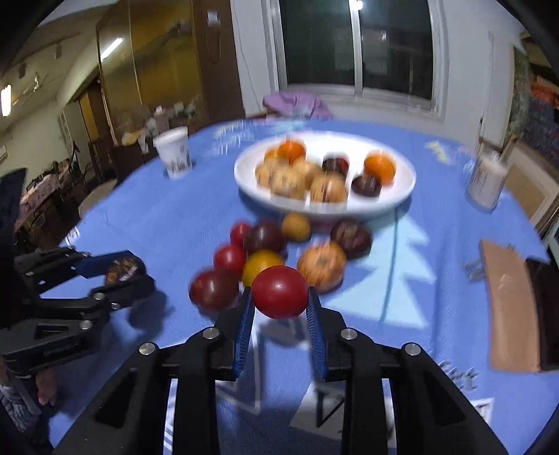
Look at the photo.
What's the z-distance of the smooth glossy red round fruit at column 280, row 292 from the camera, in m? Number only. 0.105
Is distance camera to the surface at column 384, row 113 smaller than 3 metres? Yes
